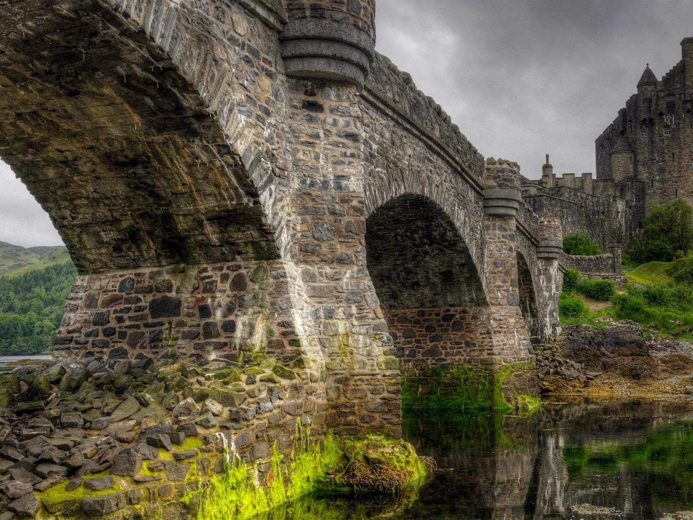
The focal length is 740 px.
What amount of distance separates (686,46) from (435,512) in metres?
46.6

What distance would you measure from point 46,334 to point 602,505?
56.0 metres

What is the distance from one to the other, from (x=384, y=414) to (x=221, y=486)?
2.32 meters

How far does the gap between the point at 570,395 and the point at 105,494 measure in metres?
15.8

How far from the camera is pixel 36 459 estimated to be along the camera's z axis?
4.83m

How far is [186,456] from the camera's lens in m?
5.33

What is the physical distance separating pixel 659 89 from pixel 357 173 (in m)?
44.2

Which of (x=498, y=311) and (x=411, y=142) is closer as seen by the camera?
(x=411, y=142)

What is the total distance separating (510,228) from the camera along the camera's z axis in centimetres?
1617

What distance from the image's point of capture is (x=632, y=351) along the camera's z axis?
22059 mm

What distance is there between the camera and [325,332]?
295 inches

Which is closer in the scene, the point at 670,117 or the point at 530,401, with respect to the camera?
the point at 530,401

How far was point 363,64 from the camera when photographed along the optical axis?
313 inches

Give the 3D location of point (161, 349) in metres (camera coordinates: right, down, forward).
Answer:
(-1.89, 0.91, 7.58)

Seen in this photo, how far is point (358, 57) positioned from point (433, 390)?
9298 millimetres

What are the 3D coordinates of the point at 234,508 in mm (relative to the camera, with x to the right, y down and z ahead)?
(-863, 1909, 5697)

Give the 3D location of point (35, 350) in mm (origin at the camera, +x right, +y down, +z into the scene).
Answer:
(-23493, 6870, 56653)

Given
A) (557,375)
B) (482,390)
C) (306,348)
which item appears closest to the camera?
(306,348)

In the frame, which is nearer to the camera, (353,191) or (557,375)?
(353,191)

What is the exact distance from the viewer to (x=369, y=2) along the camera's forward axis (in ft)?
26.2

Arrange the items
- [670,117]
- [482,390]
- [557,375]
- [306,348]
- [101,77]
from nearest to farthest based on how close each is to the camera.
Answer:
1. [101,77]
2. [306,348]
3. [482,390]
4. [557,375]
5. [670,117]

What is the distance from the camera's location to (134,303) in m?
7.98

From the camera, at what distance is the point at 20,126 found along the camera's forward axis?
6.68 m
